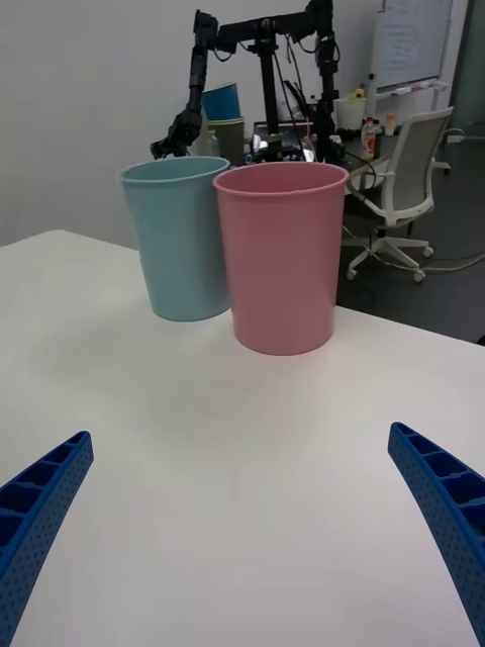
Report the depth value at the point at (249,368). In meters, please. 0.53 meters
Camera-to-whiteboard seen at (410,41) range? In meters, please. 3.26 meters
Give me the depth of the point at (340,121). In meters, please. 2.67 meters
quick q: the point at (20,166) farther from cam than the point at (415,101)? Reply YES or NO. NO
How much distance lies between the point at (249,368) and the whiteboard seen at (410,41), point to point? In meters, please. 3.92 meters
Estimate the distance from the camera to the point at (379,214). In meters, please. 2.27 meters
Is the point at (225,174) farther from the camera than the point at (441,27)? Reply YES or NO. NO
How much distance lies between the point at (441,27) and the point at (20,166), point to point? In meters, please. 4.17 meters
